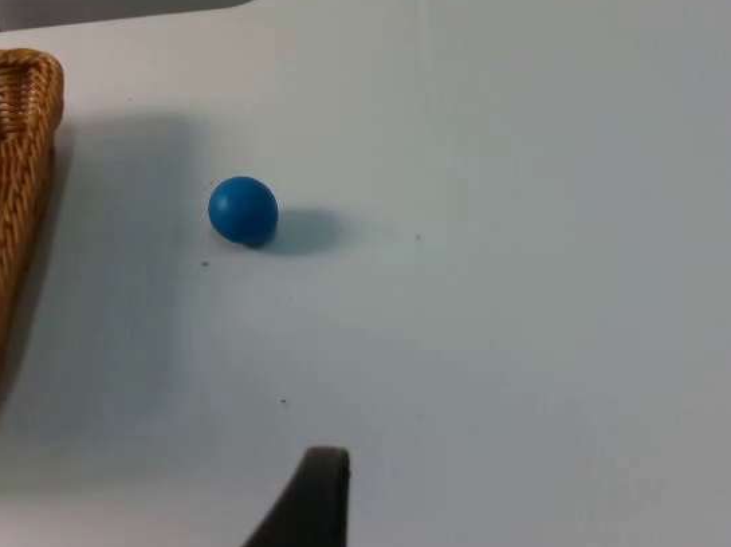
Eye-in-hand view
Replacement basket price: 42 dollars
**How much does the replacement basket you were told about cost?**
42 dollars

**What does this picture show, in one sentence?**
A blue ball rests on a white surface near a brown woven basket, with a dark gripper finger showing at the bottom edge.

**In this image, which is closer: pixel (353, 266) or pixel (588, 418)?**
Pixel (588, 418).

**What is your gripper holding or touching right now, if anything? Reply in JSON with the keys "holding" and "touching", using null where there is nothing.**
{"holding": null, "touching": null}

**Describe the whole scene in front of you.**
A small blue ball sits on a plain white surface, casting a soft shadow to its right. Part of a brown woven basket is visible at the left edge, with its own broad shadow beside it. A dark, blurry gripper finger pokes in from the bottom, and the rest of the surface is mostly empty apart from a few tiny dark specks.

**Please report the distance between the lens and the ball at (243, 208).**
492 millimetres.

**Let me check the distance from pixel (686, 523) to the ball at (243, 208).**
294 millimetres.

